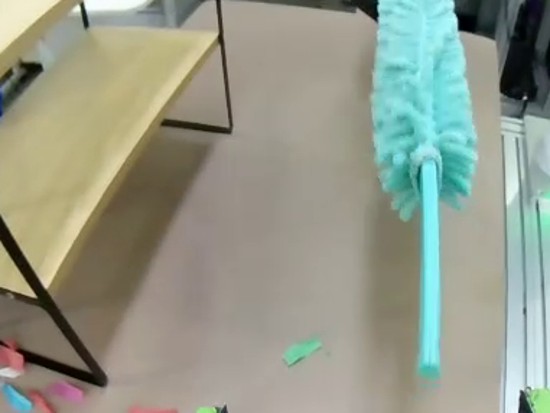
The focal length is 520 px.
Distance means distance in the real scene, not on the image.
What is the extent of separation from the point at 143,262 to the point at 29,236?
0.194m

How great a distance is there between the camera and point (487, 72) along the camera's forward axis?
0.864 meters

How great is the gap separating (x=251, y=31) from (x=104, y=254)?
1.802ft

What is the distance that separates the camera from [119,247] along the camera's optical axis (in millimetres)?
624

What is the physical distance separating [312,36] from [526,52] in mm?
1810

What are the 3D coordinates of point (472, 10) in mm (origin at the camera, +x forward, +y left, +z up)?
(2670, -1077, 1125)

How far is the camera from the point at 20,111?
55.7 centimetres

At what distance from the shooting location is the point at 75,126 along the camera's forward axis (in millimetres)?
527

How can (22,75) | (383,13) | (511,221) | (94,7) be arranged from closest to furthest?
(383,13), (511,221), (94,7), (22,75)

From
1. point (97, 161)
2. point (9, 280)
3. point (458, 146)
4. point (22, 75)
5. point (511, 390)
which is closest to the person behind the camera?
point (458, 146)

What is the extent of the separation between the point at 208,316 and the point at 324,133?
0.329 metres

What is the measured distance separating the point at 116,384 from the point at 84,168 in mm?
218

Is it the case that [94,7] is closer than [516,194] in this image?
No

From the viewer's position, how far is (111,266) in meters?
0.605

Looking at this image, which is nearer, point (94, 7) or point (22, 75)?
point (94, 7)

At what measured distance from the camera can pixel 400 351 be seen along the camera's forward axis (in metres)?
0.513

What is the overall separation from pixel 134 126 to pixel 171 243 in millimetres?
163

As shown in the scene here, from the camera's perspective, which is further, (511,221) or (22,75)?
(22,75)

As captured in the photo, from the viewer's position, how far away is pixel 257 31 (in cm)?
96.8

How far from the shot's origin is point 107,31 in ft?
2.200

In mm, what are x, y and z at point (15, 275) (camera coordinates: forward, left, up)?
(399, 218, -52)

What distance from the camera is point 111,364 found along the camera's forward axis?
20.34 inches

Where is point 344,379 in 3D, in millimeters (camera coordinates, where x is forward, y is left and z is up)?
(496, -67, -170)
